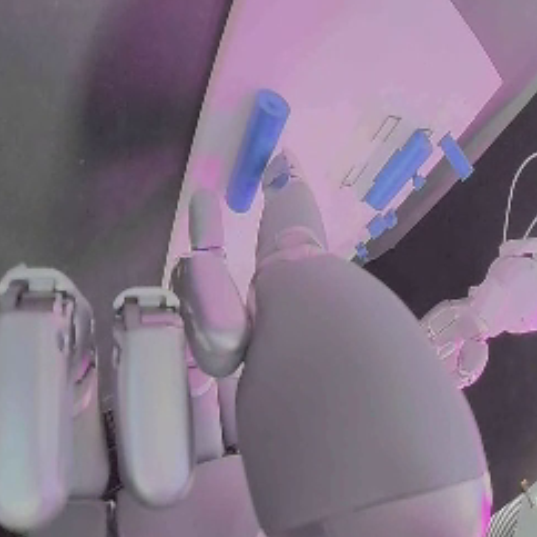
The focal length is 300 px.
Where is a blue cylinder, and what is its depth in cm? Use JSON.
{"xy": [269, 118], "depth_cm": 10.6}
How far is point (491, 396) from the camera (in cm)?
92.1
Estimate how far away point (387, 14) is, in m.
0.112
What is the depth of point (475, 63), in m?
0.200
